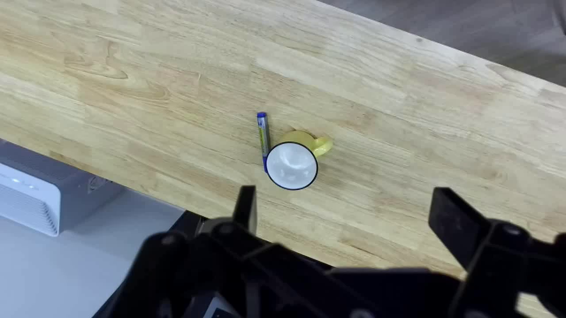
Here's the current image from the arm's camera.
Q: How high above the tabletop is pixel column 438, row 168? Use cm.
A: 0.0
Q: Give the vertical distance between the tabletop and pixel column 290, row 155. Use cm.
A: 7.8
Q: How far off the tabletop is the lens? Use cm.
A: 61.0
